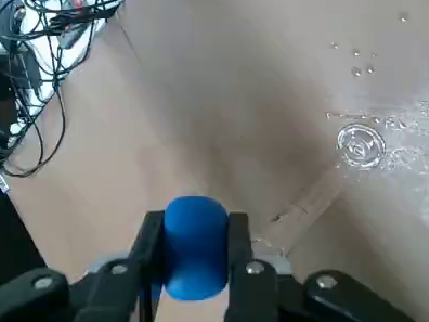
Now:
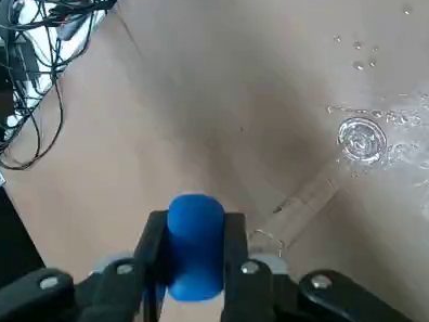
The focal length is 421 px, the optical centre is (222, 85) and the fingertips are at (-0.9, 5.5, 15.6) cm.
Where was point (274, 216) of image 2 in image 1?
[273, 224]
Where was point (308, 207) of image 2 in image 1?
[307, 214]
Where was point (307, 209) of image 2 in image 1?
[306, 216]
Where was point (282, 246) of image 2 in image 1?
[281, 254]
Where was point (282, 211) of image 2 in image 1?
[280, 220]
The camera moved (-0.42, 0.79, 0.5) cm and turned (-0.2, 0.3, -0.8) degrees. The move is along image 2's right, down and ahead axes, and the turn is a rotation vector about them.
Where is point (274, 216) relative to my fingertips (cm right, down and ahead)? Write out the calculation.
In image 1: (273, 224)
Lens distortion: small
Without the rotation = (273, 224) rotated by (0.2, -0.3, 0.8) degrees = (269, 223)
Disparity in y = 223 - 216 = 7 px, too small to triangulate
Estimated depth ~ 37.2 cm
Right of the camera = (x - centre x) * depth / focal length = (274 - 222) * 37.2 / 421 = 4.6 cm
Down from the camera = (y - centre y) * depth / focal length = (216 - 85) * 37.2 / 421 = 11.6 cm
From the fingertips = (right, down, depth) - fingertips = (4.6, 11.6, 37.2) - (-0.9, 5.5, 15.6) = (5.5, 6.1, 21.6) cm
Between the fingers? no
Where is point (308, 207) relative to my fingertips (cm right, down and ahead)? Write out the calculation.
In image 1: (307, 214)
Lens distortion: small
Without the rotation = (307, 214) rotated by (0.2, -0.3, 0.8) degrees = (303, 213)
Disparity in y = 213 - 207 = 6 px, too small to triangulate
Estimated depth ~ 39.4 cm
Right of the camera = (x - centre x) * depth / focal length = (308 - 222) * 39.4 / 421 = 8.0 cm
Down from the camera = (y - centre y) * depth / focal length = (207 - 85) * 39.4 / 421 = 11.4 cm
From the fingertips = (right, down, depth) - fingertips = (8.0, 11.4, 39.4) - (-0.9, 5.5, 15.6) = (8.9, 5.9, 23.8) cm
Between the fingers? no
